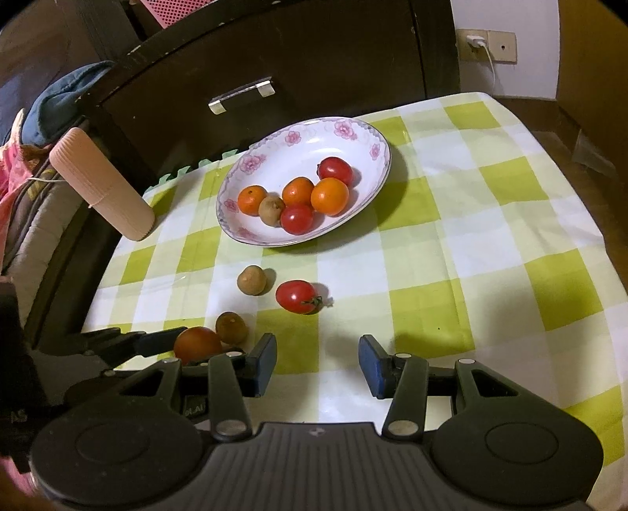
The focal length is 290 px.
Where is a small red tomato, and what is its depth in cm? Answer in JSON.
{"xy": [297, 297], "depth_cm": 21.7}
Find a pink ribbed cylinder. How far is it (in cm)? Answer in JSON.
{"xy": [77, 158], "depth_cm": 23.4}
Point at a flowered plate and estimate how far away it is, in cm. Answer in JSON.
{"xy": [291, 153], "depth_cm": 32.5}
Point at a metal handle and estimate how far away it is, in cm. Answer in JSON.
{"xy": [247, 92], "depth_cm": 30.3}
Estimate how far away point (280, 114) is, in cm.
34.7
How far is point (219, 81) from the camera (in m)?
0.303
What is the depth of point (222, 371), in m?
0.085
